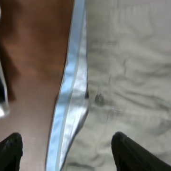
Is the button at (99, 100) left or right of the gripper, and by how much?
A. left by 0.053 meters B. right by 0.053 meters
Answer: B
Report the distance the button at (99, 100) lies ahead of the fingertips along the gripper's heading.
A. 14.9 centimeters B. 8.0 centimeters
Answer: A
